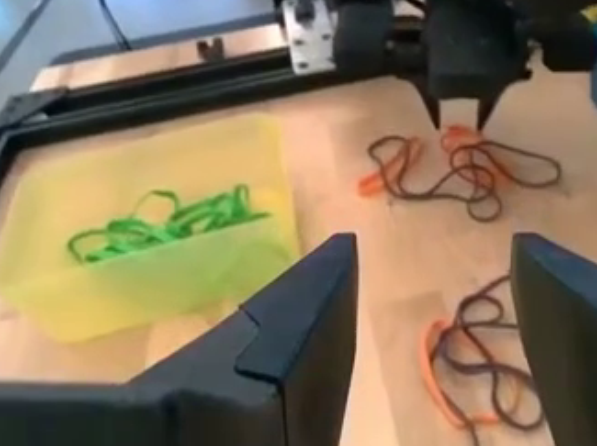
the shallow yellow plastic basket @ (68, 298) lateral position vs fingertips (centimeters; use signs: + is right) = -20.0
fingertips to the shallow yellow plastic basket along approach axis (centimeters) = 20.8
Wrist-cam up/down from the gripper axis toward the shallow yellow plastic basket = down
